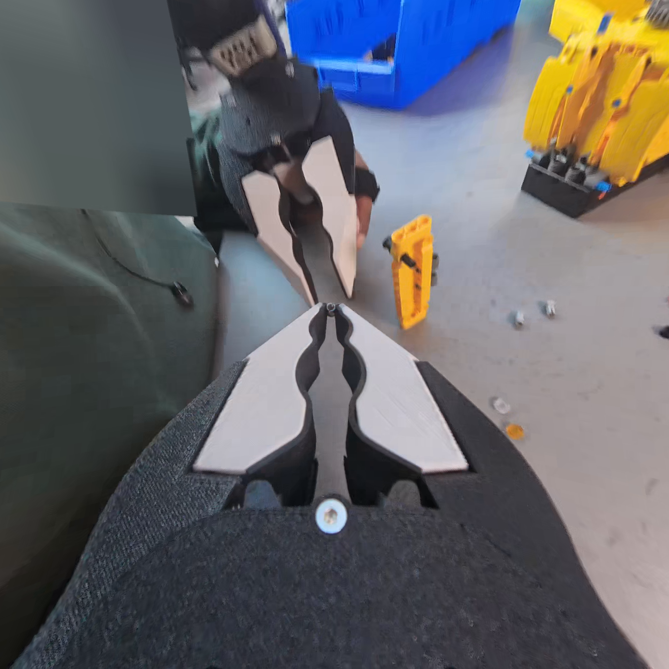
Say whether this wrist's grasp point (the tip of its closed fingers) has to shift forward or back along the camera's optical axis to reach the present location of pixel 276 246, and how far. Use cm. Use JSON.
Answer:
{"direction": "forward", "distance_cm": 3.9}

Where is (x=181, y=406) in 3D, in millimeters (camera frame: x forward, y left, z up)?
(204, 111, -52)

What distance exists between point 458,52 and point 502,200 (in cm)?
29.3

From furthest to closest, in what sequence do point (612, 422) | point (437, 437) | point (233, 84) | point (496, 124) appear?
point (496, 124)
point (233, 84)
point (612, 422)
point (437, 437)

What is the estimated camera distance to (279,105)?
0.184 metres

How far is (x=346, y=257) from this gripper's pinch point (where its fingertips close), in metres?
0.051

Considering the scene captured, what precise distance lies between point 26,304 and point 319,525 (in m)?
0.202

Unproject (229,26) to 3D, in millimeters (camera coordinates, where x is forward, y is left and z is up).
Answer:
(148, 55, 162)

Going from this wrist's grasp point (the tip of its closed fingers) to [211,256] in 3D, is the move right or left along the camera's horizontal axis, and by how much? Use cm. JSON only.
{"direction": "left", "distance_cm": 12.9}

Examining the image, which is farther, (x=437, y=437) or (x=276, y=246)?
(x=276, y=246)

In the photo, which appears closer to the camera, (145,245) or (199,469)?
(199,469)

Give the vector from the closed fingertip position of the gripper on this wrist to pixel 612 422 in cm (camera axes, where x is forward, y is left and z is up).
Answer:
(0.5, -15.6, -6.4)

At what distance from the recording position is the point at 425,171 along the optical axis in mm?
307

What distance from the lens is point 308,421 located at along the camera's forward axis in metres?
0.075

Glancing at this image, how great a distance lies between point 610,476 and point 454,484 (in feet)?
0.498

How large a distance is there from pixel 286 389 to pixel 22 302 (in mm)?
172

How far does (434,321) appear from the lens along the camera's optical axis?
216 mm

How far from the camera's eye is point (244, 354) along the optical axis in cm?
24.6

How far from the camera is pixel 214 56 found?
0.163 metres

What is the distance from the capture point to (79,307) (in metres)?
0.176

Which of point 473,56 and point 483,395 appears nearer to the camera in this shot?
point 483,395

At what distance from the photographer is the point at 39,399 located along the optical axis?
0.146 m

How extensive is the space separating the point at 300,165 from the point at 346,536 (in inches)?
8.94

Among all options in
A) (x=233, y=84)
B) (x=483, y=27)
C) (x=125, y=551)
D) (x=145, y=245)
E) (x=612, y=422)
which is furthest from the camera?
(x=483, y=27)

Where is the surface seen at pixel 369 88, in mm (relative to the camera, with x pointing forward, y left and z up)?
(375, -47, 328)

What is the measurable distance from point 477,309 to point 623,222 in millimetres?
134

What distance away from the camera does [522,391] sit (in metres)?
0.177
